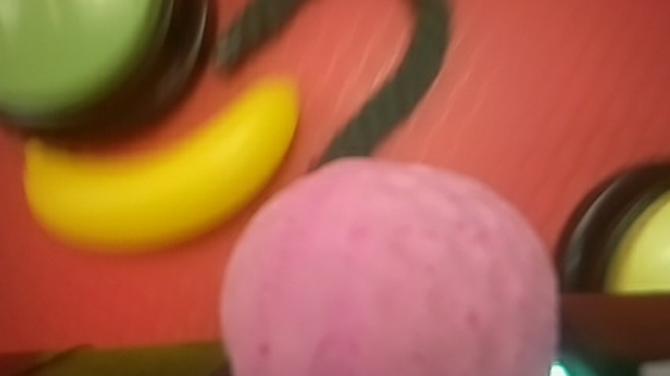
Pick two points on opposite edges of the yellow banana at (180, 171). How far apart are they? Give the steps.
True size: about 9.2 cm
Endpoints: (31, 212), (292, 142)
Size in the image = sqrt((292 - 31)^2 + (212 - 142)^2) = 270 px
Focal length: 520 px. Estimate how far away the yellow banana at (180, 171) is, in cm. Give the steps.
Depth = focal length * true size / size in the image = 520 * 9.2 / 270 = 17.7 cm
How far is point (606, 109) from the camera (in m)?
0.19
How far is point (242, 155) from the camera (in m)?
0.17
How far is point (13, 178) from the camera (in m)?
0.18
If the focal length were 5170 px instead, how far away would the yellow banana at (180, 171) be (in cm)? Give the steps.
Depth = focal length * true size / size in the image = 5170 * 9.2 / 270 = 176.2 cm
